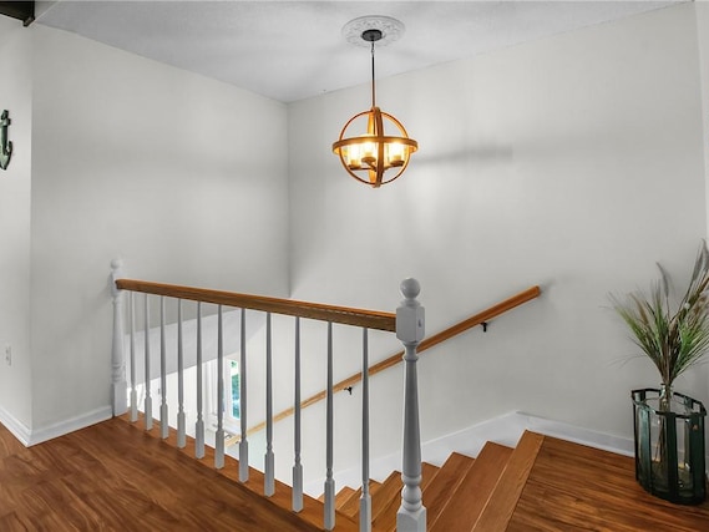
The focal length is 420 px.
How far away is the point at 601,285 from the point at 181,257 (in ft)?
9.10

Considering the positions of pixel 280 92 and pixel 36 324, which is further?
pixel 280 92

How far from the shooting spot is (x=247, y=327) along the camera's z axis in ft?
12.9

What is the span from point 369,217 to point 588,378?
1.87m

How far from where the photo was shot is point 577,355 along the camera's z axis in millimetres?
2506

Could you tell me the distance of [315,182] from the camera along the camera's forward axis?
3.70 meters

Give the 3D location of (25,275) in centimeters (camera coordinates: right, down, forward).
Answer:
(-187, 6, 241)

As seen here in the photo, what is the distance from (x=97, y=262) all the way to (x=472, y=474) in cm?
260

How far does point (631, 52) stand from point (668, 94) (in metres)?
0.31

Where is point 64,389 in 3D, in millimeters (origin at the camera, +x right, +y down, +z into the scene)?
(-1724, 733, 2514)

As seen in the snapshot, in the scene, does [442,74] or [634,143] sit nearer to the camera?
[634,143]

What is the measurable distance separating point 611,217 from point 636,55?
0.89 meters

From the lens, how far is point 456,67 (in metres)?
2.90

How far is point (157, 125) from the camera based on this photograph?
292 cm

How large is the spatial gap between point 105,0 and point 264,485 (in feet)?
8.31

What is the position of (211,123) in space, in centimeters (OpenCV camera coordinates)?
(-111, -110, 326)

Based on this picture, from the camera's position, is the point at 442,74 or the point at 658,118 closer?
the point at 658,118

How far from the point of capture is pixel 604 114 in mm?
2404

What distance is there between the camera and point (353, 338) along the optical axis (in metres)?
3.52

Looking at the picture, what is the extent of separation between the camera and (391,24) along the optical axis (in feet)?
7.88

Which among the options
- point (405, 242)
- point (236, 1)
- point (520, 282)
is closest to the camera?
point (236, 1)

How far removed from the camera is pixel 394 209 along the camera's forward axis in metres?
3.23

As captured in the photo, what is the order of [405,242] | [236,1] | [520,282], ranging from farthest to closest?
[405,242] > [520,282] > [236,1]
